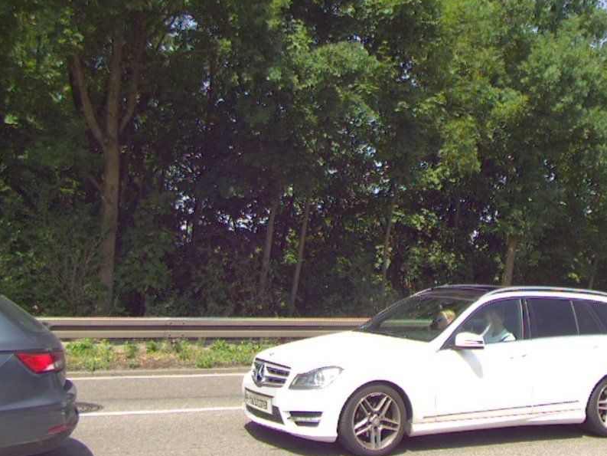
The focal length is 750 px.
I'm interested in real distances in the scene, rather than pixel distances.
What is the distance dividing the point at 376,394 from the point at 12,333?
3056 millimetres

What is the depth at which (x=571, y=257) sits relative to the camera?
75.2 ft

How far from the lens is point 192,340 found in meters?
12.4

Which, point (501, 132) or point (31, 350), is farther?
point (501, 132)

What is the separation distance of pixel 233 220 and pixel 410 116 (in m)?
7.19

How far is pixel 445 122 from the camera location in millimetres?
16668

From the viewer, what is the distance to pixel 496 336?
23.2 feet

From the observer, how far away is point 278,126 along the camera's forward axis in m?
14.0

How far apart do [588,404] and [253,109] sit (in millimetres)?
7631

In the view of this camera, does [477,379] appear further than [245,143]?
No

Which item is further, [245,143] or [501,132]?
[501,132]

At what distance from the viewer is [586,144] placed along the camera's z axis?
2222 cm

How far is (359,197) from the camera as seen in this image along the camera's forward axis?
82.8ft

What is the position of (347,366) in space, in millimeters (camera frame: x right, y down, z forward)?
(369, 1121, 6296)

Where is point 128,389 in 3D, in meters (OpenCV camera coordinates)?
(-2.16, 1.91, 9.12)

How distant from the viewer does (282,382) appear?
6.44 meters

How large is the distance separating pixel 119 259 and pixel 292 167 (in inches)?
249

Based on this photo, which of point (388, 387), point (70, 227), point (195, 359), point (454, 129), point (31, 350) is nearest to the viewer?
point (31, 350)

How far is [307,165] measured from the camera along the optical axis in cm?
1602

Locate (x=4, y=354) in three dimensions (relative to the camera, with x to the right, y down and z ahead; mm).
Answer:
(-1988, 810, 4936)

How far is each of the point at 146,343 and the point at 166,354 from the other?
1.14 feet

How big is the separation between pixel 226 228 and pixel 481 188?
29.1 feet

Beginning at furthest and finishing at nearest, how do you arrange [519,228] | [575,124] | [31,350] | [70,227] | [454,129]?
[519,228] > [575,124] > [454,129] > [70,227] > [31,350]
